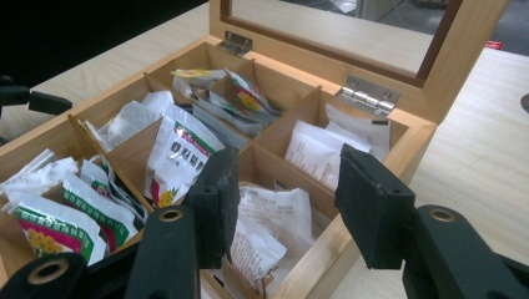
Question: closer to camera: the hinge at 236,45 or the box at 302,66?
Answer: The box is closer to the camera.

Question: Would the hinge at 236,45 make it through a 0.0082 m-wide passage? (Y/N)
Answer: N.

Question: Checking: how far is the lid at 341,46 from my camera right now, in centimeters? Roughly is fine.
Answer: 20 cm.

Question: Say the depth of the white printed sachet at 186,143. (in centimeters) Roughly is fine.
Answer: It's roughly 19 cm from the lens.

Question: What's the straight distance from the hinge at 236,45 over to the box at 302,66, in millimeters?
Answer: I'd say 77 mm.

